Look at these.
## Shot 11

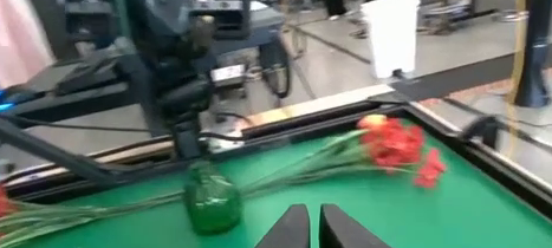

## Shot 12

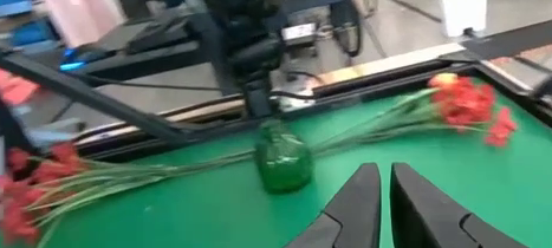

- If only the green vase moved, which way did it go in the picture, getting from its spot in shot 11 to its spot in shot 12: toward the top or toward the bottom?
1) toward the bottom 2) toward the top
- 2) toward the top
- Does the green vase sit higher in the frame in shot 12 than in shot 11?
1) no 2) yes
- 2) yes
